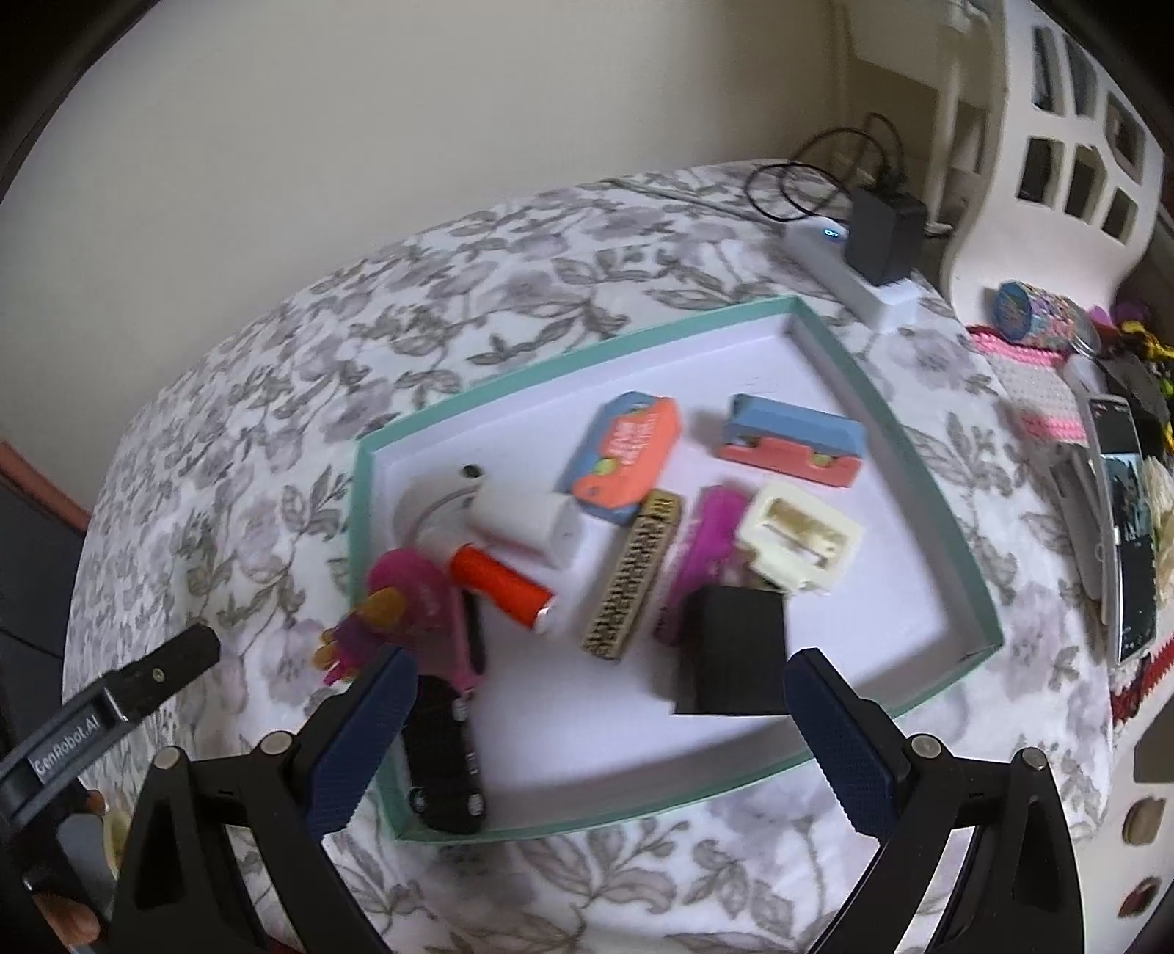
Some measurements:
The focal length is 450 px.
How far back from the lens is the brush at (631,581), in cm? Approx. 19.4 cm.
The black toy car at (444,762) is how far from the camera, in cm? Approx. 16.4 cm.
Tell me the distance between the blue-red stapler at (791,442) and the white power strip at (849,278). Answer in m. Approx. 0.170 m.
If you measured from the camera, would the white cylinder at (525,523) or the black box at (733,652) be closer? The black box.
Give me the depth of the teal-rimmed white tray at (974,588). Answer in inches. Approx. 6.1 in.
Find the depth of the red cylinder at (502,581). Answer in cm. Approx. 19.9 cm.
